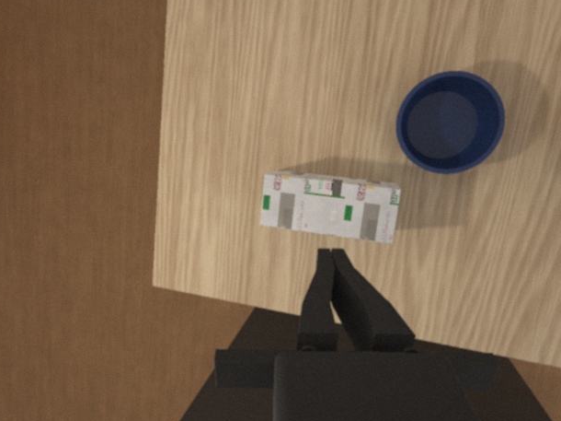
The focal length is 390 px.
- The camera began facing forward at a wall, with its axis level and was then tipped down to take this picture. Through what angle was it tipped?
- Around 75°.
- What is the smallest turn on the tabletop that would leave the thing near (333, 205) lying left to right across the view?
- Around 6°.
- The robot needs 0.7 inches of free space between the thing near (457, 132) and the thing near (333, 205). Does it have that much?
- Yes.
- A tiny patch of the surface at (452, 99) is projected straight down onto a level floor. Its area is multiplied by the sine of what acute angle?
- Around 90°.
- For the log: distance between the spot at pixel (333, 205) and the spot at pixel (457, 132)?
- Around 6.6 inches.
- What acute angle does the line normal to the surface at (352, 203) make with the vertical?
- Around 0°.
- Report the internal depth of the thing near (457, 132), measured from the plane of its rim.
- Around 1.5 inches.
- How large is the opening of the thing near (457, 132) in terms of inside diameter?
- Around 3.8 inches.
